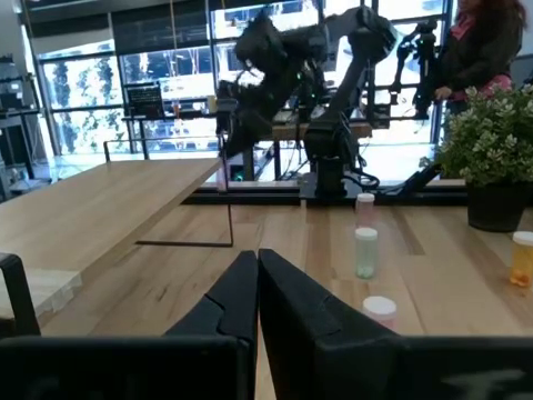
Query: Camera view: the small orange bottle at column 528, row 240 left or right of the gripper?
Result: Right
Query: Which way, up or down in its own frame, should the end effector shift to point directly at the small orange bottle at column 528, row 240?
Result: Down
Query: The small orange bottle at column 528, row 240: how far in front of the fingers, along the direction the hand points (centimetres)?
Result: 26.9 centimetres
